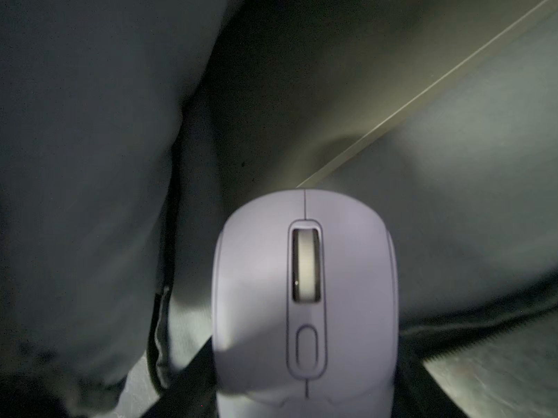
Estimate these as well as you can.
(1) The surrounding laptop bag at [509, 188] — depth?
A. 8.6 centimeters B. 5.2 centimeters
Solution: A
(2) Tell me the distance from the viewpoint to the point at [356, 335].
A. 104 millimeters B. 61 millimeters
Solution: B
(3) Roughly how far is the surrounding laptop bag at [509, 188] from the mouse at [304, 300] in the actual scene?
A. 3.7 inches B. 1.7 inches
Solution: A
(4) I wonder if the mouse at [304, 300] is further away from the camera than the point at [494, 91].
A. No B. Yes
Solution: A
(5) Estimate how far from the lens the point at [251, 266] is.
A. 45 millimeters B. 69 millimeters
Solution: B
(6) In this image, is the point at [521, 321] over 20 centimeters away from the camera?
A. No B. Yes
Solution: A
